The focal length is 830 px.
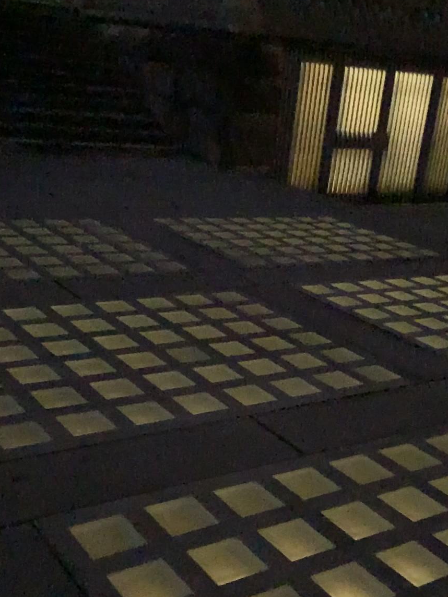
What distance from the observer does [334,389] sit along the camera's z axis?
387cm

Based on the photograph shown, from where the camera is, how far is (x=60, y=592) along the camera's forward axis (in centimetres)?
224

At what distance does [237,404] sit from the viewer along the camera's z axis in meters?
3.57

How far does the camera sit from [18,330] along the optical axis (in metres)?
4.13

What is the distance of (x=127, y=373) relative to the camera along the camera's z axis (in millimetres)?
3768

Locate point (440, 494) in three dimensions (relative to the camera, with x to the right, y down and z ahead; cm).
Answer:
(80, 73, 302)

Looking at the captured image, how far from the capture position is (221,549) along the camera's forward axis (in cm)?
253

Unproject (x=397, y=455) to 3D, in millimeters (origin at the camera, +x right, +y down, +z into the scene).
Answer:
(696, 631, 3287)

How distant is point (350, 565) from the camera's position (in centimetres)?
252

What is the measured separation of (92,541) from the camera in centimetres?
249

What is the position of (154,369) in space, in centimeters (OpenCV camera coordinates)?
(-32, 33, 385)

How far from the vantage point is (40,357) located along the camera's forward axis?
3.83m
